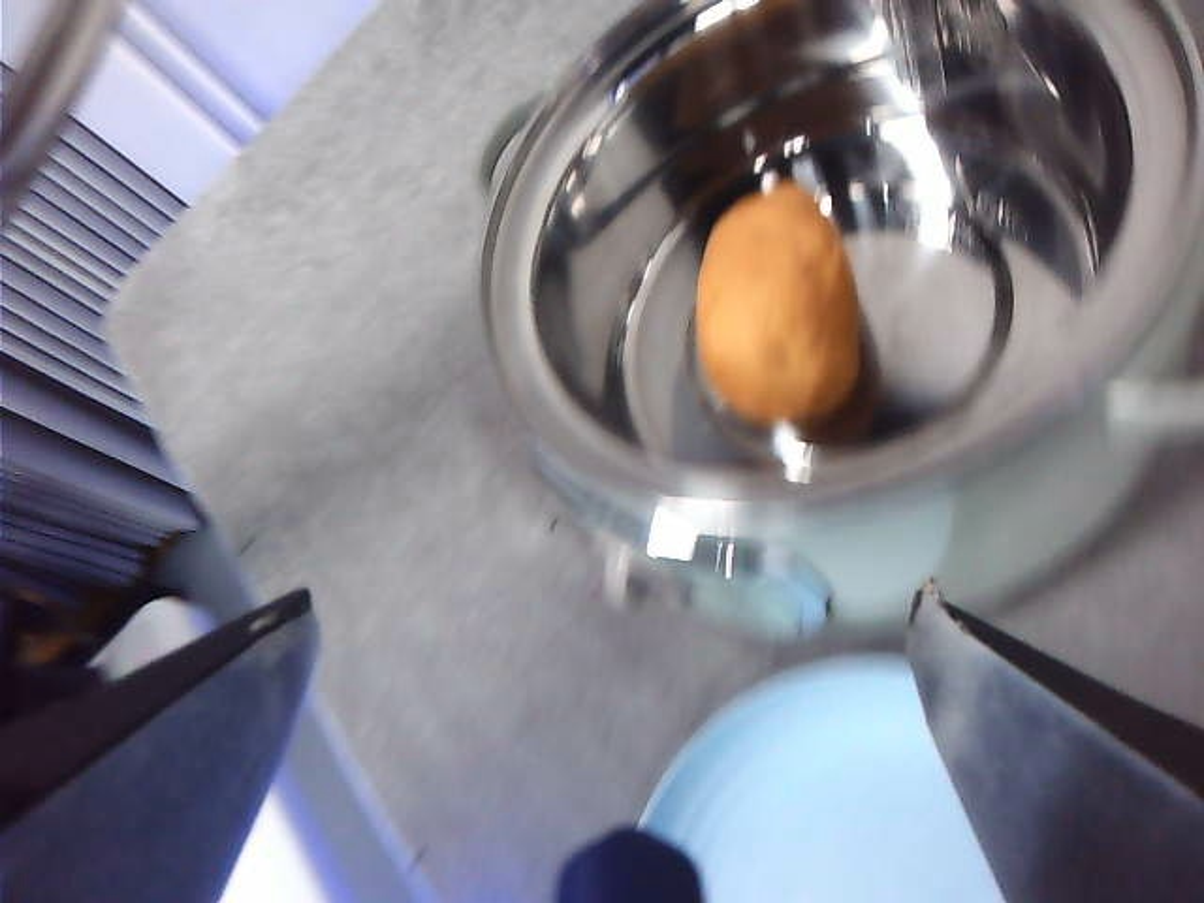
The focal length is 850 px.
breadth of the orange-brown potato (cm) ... 5.7
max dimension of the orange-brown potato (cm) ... 8.8
